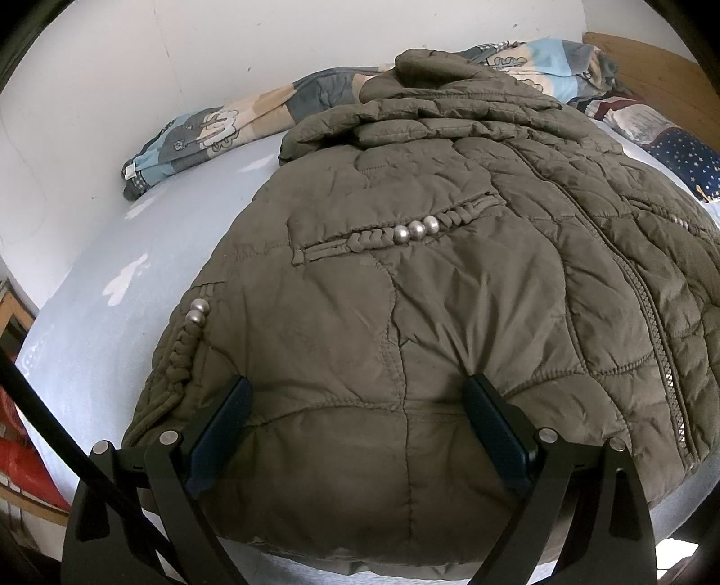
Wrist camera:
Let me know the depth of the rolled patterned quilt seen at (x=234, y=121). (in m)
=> about 0.595 m
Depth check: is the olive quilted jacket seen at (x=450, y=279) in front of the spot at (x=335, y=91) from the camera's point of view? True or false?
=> true
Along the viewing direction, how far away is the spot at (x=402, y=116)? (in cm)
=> about 24.9 cm
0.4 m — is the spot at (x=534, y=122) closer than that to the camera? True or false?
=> true
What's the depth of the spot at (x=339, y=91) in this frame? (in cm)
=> about 57.4 cm
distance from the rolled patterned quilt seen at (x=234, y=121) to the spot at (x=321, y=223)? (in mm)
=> about 698 mm
